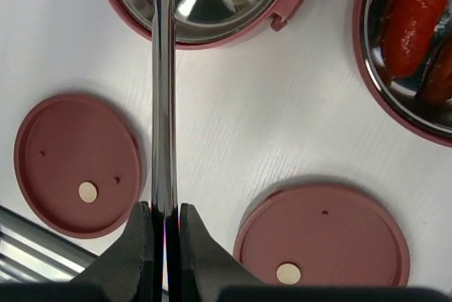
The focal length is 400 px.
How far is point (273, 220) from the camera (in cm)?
34.7
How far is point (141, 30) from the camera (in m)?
0.282
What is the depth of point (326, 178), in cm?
33.2
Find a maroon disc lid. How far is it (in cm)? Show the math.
Position in the image: (76, 150)
Opposite edges: (77, 94), (77, 237)
Apparent size = 237 - 94 = 143 px
True size ≈ 14.4 cm
Distance = focal length * true size / apparent size = 400 * 14.4 / 143 = 40.3 cm
